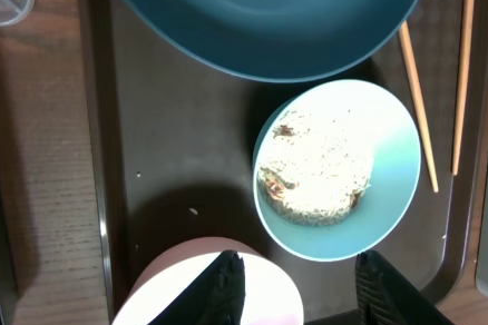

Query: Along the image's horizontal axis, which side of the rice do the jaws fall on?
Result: Left
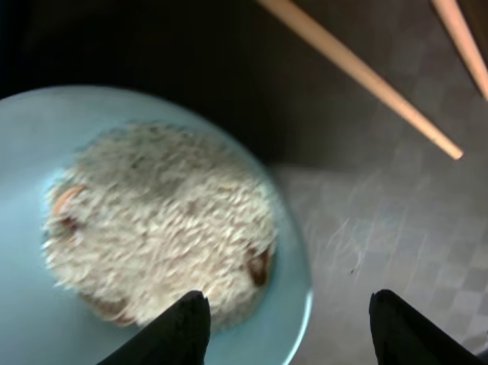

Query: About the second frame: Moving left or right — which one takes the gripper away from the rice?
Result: Right
